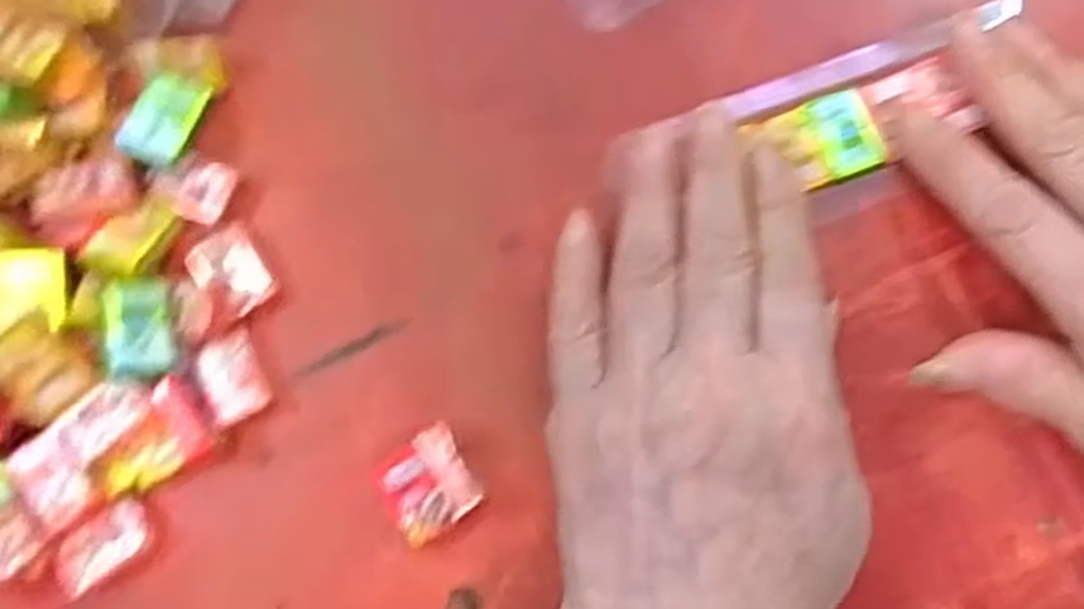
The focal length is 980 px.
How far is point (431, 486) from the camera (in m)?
0.267
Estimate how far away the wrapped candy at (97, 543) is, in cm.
27.4
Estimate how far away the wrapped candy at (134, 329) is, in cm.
27.6
